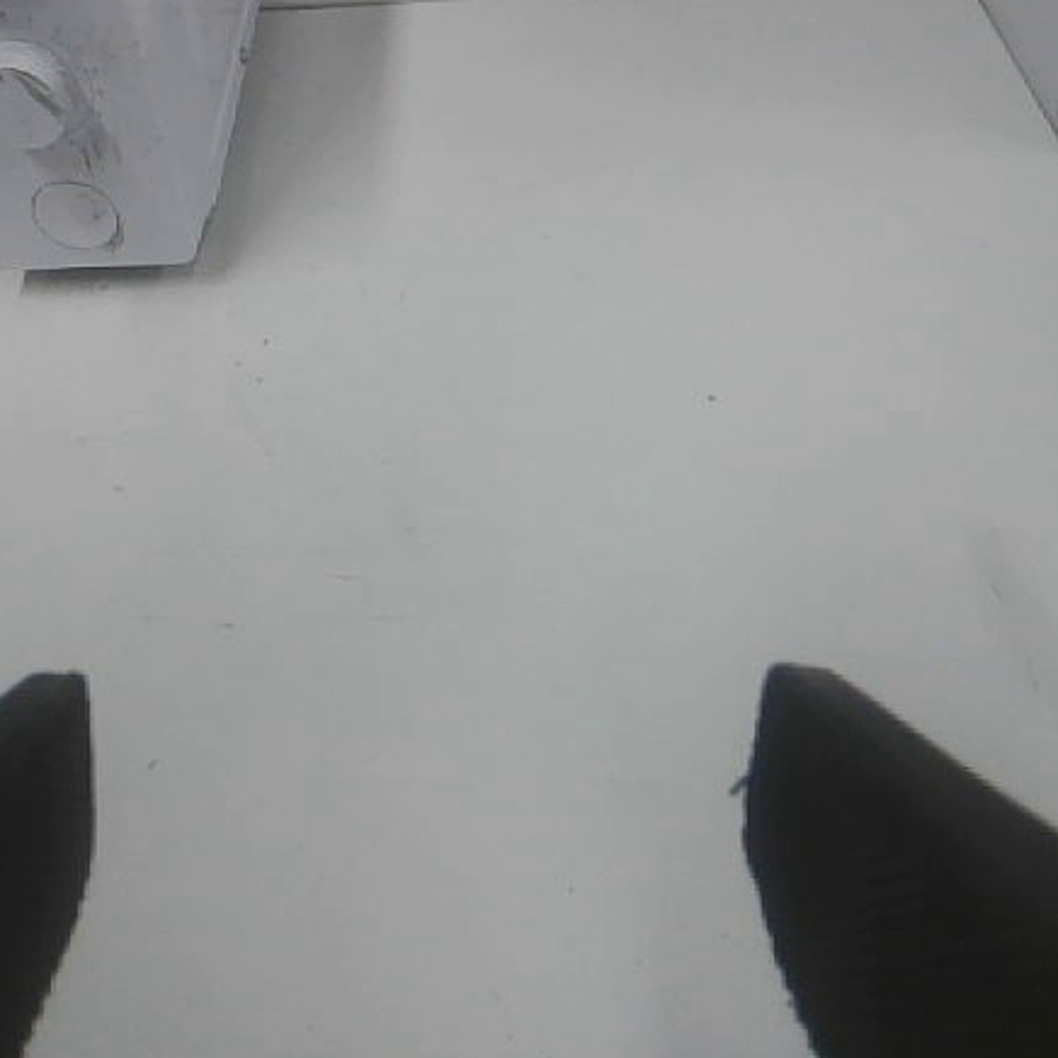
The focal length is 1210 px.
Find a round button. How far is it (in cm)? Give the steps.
Location: (71, 214)
Endpoints: (35, 215), (117, 215)
Size in pixels = 117 - 35 = 82 px
Physical size: about 3.5 cm
Depth = focal length * physical size / size in pixels = 1210 * 3.5 / 82 = 51.6 cm
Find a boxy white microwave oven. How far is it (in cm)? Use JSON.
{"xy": [35, 64], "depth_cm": 45.0}
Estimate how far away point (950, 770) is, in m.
0.094
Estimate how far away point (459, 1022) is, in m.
0.336
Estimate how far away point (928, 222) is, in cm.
54.4
